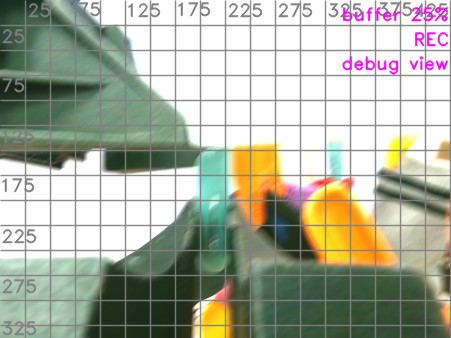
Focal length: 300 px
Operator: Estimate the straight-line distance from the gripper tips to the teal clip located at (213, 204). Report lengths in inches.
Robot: 0.9 inches
